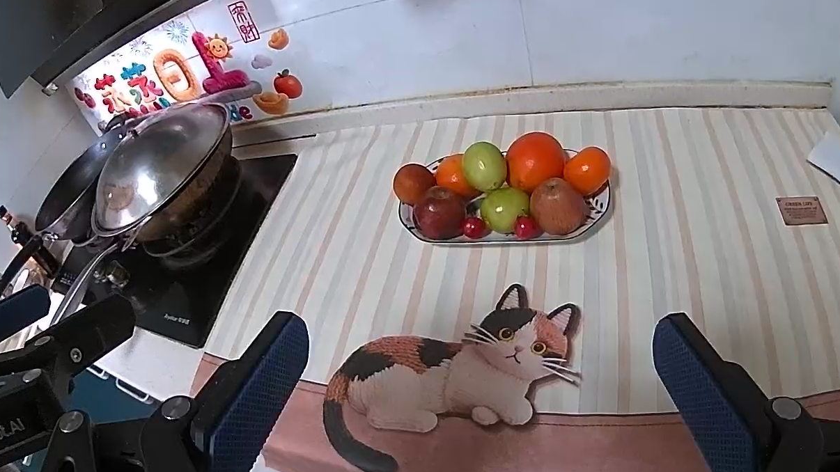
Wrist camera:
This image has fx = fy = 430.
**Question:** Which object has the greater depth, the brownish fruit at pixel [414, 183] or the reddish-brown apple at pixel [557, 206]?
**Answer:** the brownish fruit

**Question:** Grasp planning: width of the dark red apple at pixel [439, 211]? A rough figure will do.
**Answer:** approximately 66 mm

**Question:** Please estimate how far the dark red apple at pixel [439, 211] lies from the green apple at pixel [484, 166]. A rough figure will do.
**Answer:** approximately 76 mm

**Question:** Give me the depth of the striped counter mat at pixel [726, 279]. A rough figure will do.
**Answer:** approximately 430 mm

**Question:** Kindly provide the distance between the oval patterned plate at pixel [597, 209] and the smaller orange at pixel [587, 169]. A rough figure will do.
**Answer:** approximately 53 mm

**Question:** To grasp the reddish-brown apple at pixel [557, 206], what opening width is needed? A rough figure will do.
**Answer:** approximately 59 mm

